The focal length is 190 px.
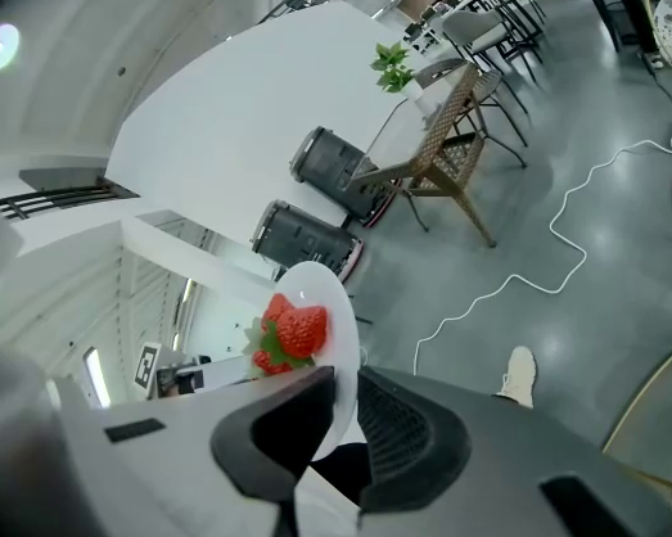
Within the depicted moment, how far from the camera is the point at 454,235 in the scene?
107.8 centimetres

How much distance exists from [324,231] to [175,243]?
1522mm

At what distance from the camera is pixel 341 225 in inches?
102.93

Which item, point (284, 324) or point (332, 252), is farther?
point (332, 252)

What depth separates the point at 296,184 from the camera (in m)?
2.30

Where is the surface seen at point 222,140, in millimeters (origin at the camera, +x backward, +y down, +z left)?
(-1953, -1550, 1374)

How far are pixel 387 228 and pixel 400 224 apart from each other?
0.605ft

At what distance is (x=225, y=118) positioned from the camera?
1.85 m

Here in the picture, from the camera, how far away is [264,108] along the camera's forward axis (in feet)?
6.17

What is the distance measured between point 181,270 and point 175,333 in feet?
14.96

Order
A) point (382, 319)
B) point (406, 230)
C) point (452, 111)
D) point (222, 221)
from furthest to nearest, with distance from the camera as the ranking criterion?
point (222, 221) > point (406, 230) > point (382, 319) > point (452, 111)

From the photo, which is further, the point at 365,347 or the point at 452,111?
the point at 365,347

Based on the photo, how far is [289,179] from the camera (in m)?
2.26

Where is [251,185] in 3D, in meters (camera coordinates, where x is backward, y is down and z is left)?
(-2.229, -1.030, 1.053)

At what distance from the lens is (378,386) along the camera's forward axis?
8.0 centimetres

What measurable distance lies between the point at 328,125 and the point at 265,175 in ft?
3.17

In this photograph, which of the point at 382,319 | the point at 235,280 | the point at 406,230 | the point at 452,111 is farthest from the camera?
the point at 235,280

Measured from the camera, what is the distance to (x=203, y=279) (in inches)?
66.96

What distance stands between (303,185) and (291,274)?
7.930 ft

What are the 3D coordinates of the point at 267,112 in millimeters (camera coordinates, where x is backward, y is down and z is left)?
(-1905, -1846, 818)

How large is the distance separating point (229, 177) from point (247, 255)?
2041mm

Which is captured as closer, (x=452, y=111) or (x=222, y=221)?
(x=452, y=111)

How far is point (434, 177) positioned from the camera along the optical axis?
67.4 centimetres
